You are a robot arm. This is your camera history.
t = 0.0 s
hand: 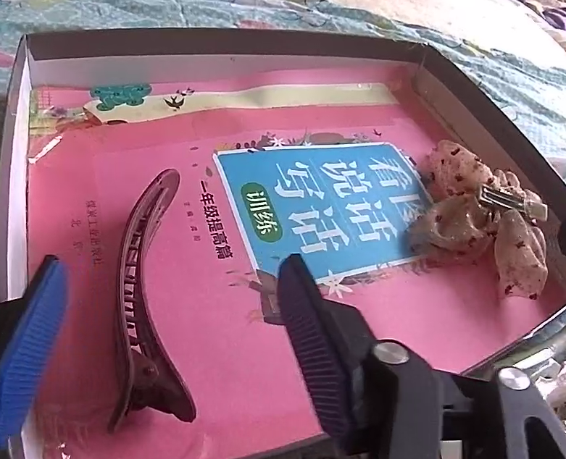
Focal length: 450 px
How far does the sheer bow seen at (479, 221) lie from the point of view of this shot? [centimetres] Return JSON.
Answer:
{"answer_cm": 22.4}
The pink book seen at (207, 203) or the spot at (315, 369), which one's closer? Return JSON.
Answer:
{"answer": "spot at (315, 369)"}
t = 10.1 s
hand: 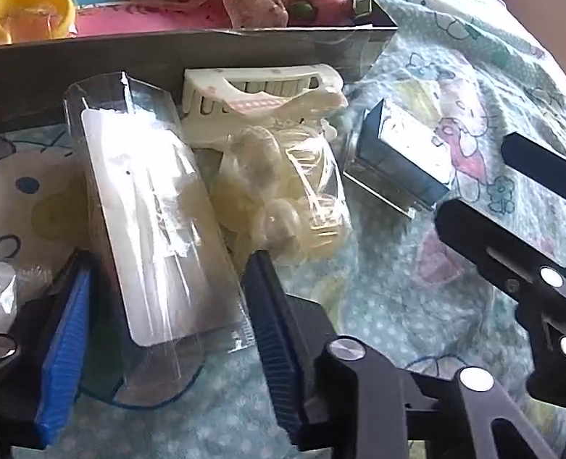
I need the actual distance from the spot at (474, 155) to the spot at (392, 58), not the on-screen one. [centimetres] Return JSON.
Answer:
{"answer_cm": 7.9}
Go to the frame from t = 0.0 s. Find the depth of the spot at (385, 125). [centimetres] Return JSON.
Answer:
{"answer_cm": 29.4}
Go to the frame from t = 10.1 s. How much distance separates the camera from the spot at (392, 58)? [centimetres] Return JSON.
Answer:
{"answer_cm": 26.2}
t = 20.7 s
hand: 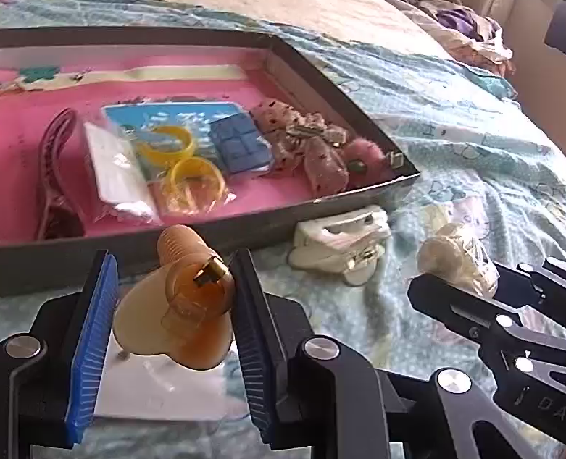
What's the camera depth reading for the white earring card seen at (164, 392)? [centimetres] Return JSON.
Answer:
{"answer_cm": 18.5}
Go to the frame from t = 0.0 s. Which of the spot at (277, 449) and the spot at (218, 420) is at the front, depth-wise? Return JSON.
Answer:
{"answer": "spot at (277, 449)"}
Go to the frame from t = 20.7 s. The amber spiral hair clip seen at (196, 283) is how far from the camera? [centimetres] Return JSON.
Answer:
{"answer_cm": 11.2}
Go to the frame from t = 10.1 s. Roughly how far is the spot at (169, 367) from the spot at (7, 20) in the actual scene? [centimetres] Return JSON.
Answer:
{"answer_cm": 13.9}
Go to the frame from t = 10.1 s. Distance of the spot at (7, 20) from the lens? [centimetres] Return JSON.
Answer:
{"answer_cm": 13.2}
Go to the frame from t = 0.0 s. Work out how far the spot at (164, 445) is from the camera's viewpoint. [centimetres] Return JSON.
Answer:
{"answer_cm": 13.4}
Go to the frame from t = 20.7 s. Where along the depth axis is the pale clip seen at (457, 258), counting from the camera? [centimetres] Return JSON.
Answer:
{"answer_cm": 19.3}
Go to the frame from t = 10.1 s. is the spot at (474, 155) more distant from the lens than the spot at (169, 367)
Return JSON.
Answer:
{"answer": true}
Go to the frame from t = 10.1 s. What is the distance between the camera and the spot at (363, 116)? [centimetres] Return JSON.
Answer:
{"answer_cm": 19.9}
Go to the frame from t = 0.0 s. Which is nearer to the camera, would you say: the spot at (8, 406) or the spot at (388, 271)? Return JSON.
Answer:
{"answer": "spot at (8, 406)"}
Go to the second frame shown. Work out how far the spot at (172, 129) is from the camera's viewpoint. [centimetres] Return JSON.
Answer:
{"answer_cm": 13.4}
